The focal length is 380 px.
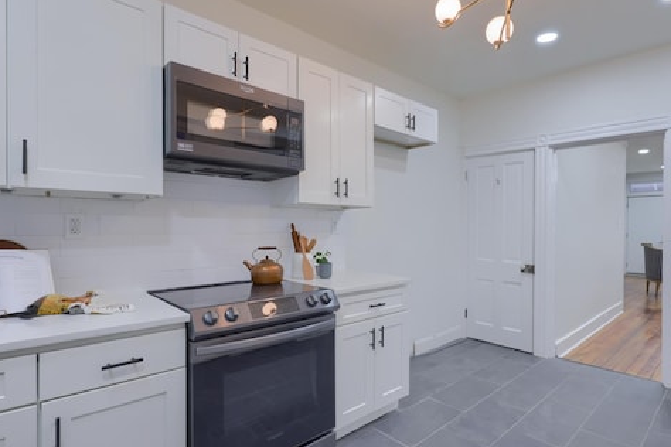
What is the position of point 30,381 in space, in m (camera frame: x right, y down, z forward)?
(-1.00, 0.52, 1.28)

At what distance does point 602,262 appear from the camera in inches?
186

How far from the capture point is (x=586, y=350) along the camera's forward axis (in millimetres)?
3837

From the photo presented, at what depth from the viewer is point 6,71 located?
151 cm

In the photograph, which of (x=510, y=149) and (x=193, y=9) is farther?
(x=510, y=149)

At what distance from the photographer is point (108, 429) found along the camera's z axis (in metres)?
1.43

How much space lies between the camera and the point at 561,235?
372 centimetres

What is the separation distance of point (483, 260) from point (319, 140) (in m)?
2.53

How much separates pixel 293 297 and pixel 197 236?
78cm

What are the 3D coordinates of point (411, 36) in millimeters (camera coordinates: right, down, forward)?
(584, -1418, 2868)

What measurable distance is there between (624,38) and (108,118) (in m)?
3.51

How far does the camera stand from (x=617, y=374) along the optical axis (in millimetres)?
3160

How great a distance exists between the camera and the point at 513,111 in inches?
149

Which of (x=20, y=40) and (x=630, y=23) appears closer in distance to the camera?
(x=20, y=40)

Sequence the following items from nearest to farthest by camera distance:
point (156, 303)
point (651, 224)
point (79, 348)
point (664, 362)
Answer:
1. point (79, 348)
2. point (156, 303)
3. point (664, 362)
4. point (651, 224)

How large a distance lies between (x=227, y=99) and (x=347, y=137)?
902 millimetres

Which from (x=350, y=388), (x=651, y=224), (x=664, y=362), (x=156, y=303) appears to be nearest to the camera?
(x=156, y=303)

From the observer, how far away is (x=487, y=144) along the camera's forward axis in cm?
397

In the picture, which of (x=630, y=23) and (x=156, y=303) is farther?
(x=630, y=23)

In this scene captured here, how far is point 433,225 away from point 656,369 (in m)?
2.36

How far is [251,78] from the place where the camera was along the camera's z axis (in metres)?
2.15

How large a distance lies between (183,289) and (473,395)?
222 cm

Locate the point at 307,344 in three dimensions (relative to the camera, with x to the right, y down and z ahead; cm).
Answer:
(-14, 63, 197)
